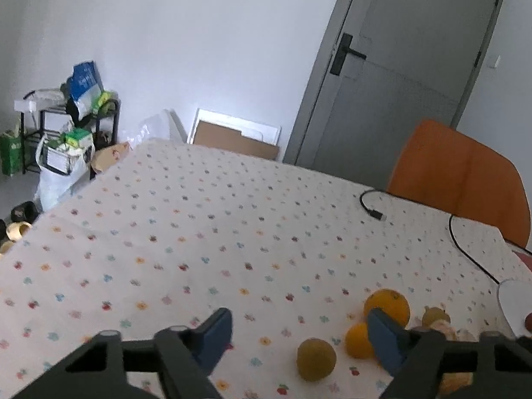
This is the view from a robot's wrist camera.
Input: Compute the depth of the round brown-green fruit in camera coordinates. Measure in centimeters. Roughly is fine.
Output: 19 cm
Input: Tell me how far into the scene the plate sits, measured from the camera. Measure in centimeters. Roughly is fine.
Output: 33 cm
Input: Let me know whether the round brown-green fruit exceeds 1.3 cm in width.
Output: yes
